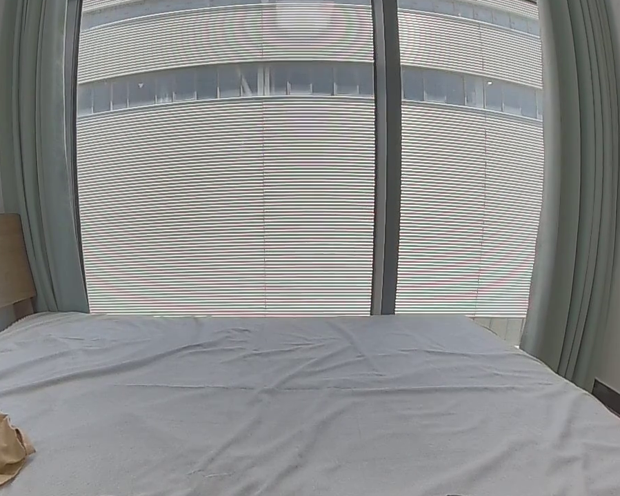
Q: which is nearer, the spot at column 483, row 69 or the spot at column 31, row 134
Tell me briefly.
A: The spot at column 31, row 134, I think.
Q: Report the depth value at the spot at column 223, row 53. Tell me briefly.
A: It's roughly 1.5m from the lens.
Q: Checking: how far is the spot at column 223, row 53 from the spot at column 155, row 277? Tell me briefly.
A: 1.0m or so.
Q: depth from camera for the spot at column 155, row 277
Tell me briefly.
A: The spot at column 155, row 277 sits about 1.5m away.
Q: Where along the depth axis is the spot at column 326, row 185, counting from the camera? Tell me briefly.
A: 1.6m.
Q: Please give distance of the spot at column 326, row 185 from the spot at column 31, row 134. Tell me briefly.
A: Looks like 1.3m.
